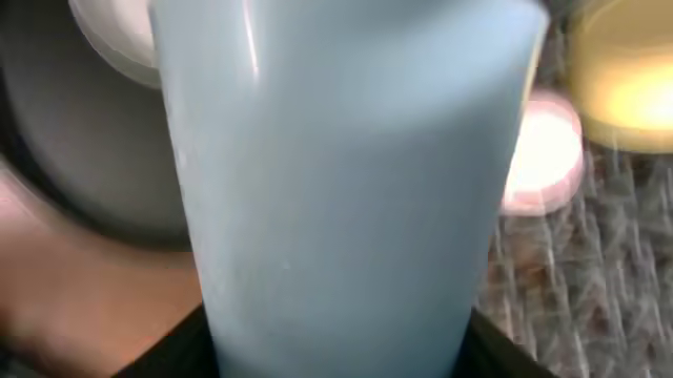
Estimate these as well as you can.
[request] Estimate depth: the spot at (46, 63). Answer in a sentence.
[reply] Relative to the camera, the spot at (46, 63) sits at a depth of 29.6 cm.
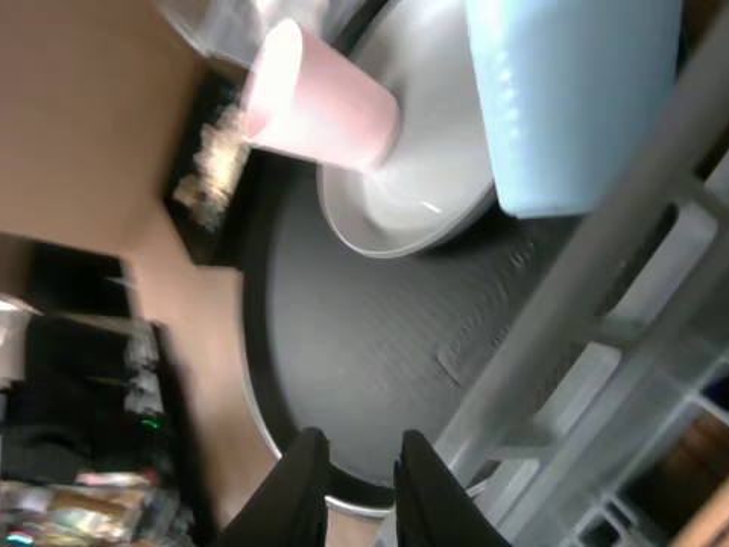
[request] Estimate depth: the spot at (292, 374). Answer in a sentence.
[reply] Relative to the camera, the spot at (292, 374) sits at a depth of 38.0 cm.
